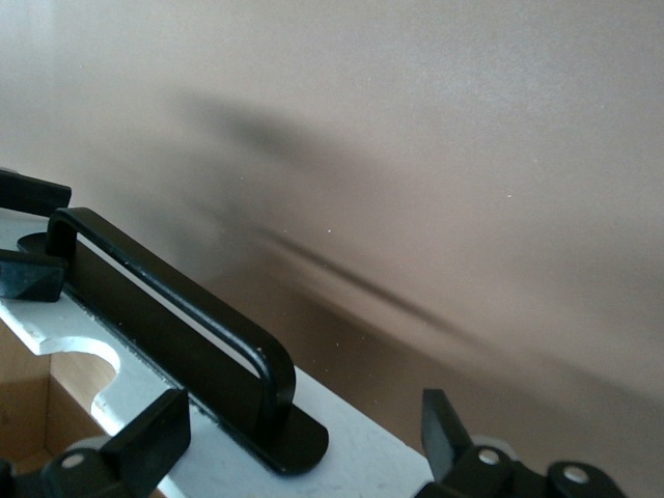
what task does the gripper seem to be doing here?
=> probably grasping or releasing a black handle
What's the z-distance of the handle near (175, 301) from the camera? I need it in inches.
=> 6.5
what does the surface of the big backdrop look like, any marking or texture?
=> smooth with tiny pale specks
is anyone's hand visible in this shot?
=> No, there's no hand in view.
